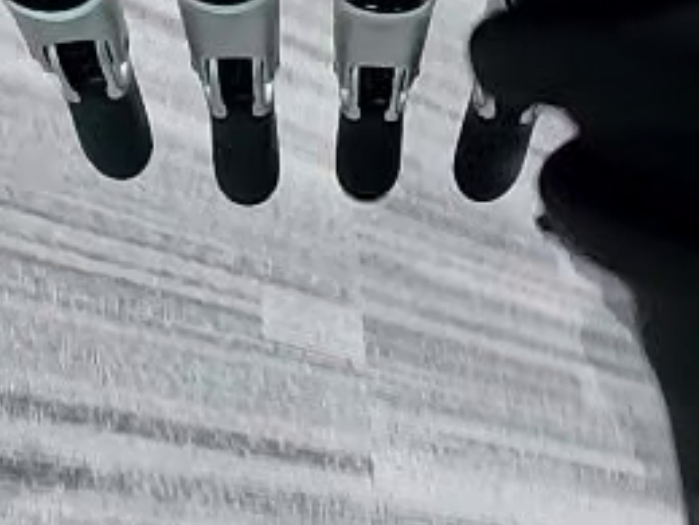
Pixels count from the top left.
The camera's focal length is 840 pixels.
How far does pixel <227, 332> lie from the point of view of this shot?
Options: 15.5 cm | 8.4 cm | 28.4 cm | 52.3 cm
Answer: 52.3 cm
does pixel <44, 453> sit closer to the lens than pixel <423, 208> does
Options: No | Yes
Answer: Yes
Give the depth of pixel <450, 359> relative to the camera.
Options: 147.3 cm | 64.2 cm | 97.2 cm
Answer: 64.2 cm
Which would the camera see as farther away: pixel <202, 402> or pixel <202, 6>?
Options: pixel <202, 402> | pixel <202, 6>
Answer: pixel <202, 402>
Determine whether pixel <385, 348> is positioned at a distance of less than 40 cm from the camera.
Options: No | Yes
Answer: No
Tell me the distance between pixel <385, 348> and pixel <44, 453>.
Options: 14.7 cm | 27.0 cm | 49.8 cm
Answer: 27.0 cm
